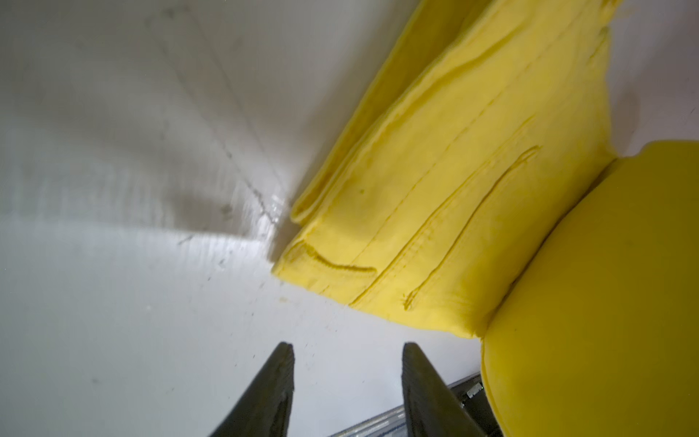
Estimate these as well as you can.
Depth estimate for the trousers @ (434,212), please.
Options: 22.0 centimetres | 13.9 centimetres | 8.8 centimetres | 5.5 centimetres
13.9 centimetres
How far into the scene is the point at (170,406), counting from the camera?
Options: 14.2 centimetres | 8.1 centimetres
14.2 centimetres
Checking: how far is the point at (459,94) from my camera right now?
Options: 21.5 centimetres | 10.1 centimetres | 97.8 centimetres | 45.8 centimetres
10.1 centimetres
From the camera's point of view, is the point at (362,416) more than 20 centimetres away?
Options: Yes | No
Yes
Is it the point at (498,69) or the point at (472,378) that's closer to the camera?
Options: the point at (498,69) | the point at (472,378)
the point at (498,69)
